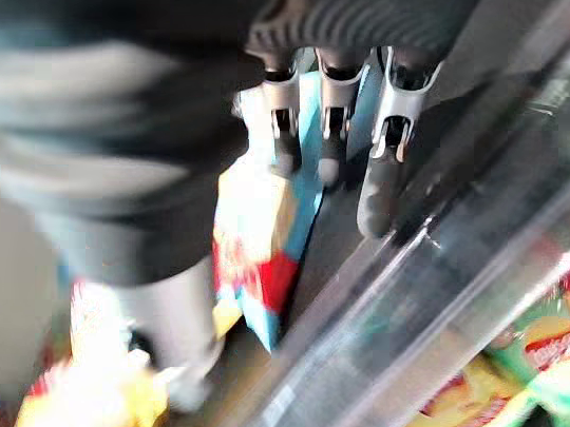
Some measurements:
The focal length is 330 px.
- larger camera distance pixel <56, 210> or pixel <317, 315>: pixel <317, 315>
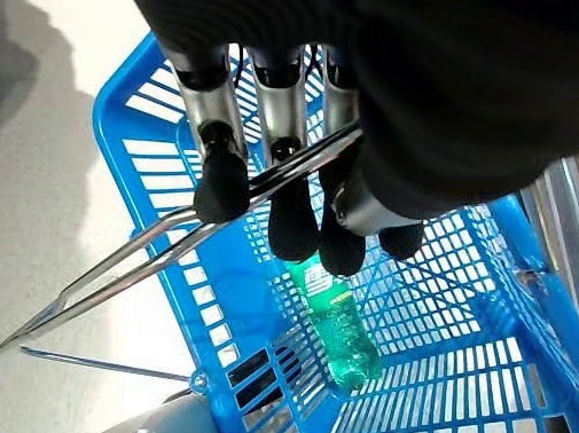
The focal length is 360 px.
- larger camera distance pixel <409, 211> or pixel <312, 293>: pixel <312, 293>
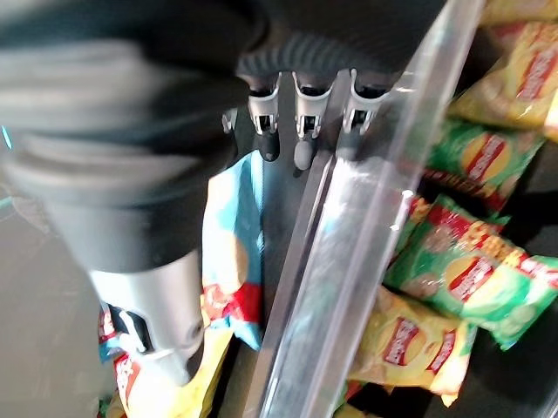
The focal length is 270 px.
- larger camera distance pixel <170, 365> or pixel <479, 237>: pixel <479, 237>
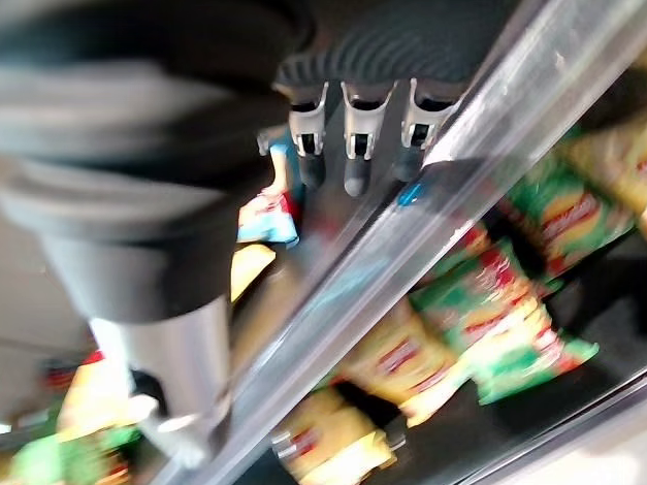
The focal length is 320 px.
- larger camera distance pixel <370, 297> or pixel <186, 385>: pixel <370, 297>
